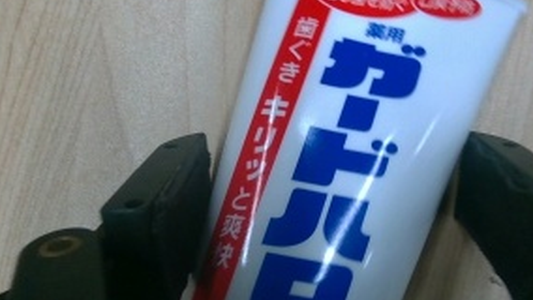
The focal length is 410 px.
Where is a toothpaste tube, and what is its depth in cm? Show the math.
Position in the image: (383, 30)
Endpoints: (224, 153), (434, 212)
Span in the image = sqrt((434 - 224)**2 + (212 - 153)**2) = 218 px
Real span ~ 4.6 cm
Distance from the camera = focal length * real span / span in the image = 410 * 4.6 / 218 = 8.7 cm
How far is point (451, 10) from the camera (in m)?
0.081
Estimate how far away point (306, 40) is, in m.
0.081
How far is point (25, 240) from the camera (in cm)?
11.0
